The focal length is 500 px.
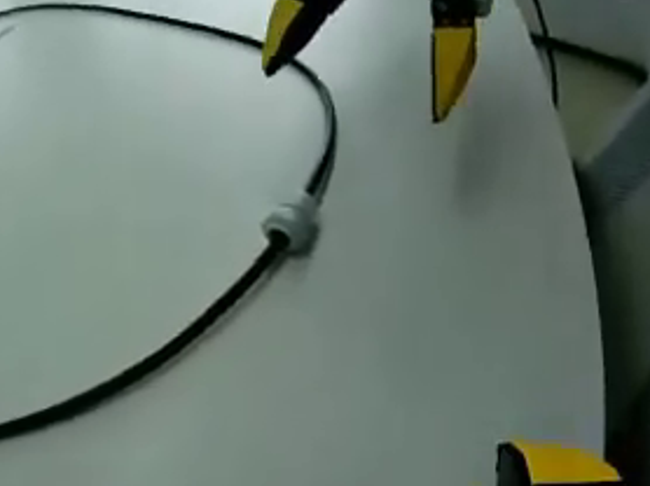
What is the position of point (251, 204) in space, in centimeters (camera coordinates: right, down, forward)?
(-4.1, -2.2, 27.5)

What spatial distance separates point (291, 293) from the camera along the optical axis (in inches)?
9.32

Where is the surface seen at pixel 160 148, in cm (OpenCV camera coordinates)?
(-10.6, -6.2, 30.4)

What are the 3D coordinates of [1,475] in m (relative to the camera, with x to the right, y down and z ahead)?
(-0.128, 0.100, 0.157)

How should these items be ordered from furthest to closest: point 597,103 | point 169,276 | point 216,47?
point 597,103, point 216,47, point 169,276

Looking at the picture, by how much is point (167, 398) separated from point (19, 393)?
0.069m

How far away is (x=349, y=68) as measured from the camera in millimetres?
389

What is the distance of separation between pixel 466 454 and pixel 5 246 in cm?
26.1

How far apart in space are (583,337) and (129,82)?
1.196 feet

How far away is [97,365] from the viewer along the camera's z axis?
0.199 meters

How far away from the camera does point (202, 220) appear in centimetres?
26.3

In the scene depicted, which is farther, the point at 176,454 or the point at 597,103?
the point at 597,103

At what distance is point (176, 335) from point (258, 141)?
150mm

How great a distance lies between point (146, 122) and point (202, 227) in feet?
0.377

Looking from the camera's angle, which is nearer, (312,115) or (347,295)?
(347,295)

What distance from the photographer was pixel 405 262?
0.837ft

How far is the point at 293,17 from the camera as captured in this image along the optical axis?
26.7cm

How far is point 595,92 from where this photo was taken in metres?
2.029

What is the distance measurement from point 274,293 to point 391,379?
0.070 meters

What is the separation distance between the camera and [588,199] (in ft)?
1.054

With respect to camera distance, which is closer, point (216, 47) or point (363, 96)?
point (363, 96)

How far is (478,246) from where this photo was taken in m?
0.266

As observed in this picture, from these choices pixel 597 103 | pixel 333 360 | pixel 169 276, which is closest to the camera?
pixel 333 360
